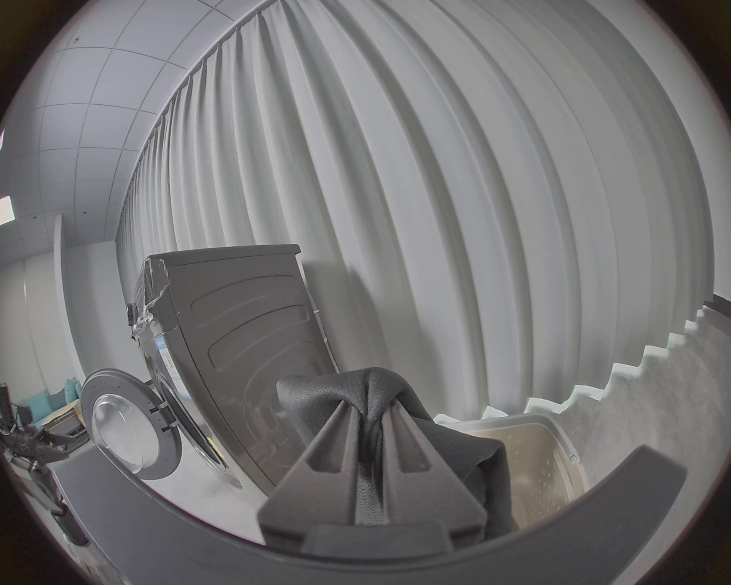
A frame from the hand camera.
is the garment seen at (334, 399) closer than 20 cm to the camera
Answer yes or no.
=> Yes
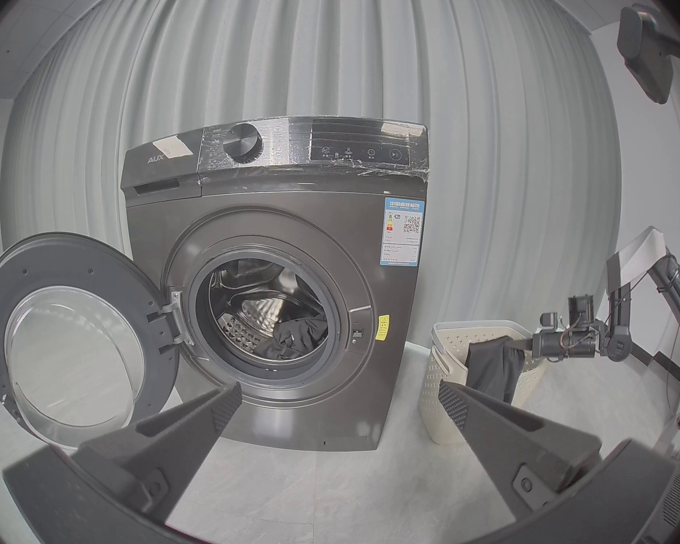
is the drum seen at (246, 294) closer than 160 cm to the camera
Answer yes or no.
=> Yes
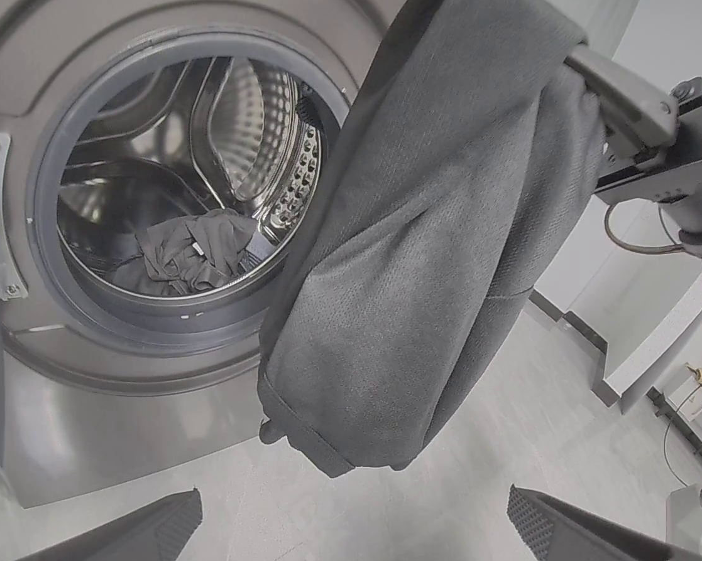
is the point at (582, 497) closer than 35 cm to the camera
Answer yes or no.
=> No
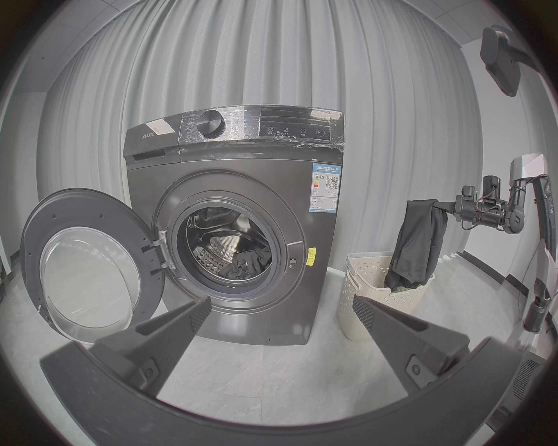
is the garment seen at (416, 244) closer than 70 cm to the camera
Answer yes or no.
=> Yes
